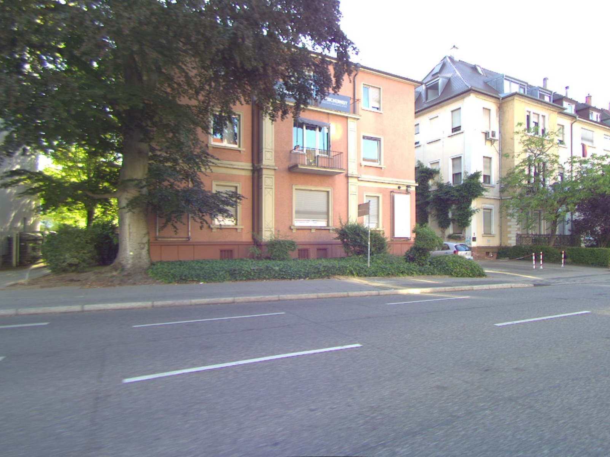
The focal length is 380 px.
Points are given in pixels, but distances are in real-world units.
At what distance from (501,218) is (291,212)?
1761cm

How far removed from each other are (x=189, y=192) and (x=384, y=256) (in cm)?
844

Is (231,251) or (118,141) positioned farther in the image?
(231,251)

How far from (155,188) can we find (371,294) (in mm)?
7995

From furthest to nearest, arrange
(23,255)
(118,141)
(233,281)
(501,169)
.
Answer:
(501,169)
(23,255)
(118,141)
(233,281)

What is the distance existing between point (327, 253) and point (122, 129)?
1020 centimetres

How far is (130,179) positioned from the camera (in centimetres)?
1334

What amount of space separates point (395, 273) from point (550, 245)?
50.3ft

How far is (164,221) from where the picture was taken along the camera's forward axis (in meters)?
17.3

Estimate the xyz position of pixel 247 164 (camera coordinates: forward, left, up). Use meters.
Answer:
(18.95, 2.84, 3.05)

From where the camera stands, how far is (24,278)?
40.2 ft

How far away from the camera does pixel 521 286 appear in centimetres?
1213

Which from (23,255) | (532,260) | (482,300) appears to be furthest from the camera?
(532,260)

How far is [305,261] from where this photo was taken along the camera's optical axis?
1524 cm

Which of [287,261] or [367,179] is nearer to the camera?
[287,261]

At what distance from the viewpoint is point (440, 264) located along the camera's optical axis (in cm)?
1600

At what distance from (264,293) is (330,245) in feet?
33.0

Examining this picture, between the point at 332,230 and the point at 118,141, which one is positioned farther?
the point at 332,230

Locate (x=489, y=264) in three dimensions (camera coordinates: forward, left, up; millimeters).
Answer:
(20652, -10499, -1953)

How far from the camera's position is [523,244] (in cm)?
2539

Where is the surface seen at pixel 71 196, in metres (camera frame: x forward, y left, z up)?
(15.16, 8.95, 1.17)

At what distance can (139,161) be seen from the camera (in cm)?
1346

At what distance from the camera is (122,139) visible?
13.3 meters
